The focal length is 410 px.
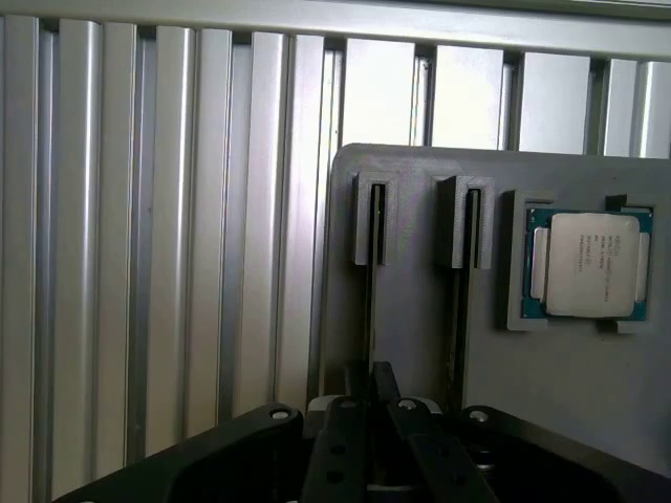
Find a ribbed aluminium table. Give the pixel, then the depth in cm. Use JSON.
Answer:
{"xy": [158, 263], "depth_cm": 17.8}

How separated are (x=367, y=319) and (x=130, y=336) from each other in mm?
104

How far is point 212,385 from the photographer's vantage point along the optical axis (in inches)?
7.14

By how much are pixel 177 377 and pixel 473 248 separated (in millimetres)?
135

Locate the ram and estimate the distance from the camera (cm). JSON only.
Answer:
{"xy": [369, 304], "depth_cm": 16.7}

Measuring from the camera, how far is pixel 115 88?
174mm

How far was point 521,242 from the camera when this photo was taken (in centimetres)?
16.6

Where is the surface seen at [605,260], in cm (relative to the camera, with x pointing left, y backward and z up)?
(-11.0, -16.5, -0.2)

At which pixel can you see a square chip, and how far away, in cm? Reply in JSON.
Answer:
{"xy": [592, 265], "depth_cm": 16.5}

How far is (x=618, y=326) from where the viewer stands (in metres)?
0.170

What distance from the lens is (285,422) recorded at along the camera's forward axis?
3.85 inches

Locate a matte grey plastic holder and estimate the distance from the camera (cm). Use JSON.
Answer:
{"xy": [587, 398], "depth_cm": 18.1}

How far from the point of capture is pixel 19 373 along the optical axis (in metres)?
0.177

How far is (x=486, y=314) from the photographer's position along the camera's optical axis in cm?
17.7

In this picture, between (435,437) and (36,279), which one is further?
(36,279)

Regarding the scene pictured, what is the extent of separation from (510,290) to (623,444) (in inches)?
3.65

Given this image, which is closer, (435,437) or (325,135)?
(435,437)

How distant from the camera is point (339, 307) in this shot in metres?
0.178

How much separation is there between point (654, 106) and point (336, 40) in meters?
0.147

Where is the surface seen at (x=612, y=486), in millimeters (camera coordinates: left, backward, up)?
(-50, -73, -41)

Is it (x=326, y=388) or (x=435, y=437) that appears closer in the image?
(x=435, y=437)
